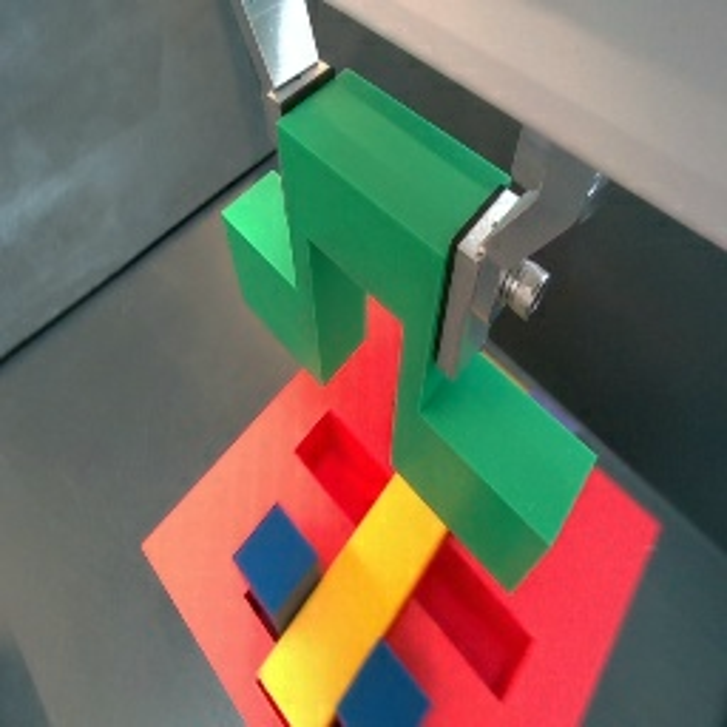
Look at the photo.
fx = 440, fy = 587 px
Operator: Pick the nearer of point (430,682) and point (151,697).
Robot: point (430,682)
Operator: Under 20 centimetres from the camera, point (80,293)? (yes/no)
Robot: no
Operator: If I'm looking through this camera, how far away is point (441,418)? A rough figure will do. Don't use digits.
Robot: fifteen centimetres
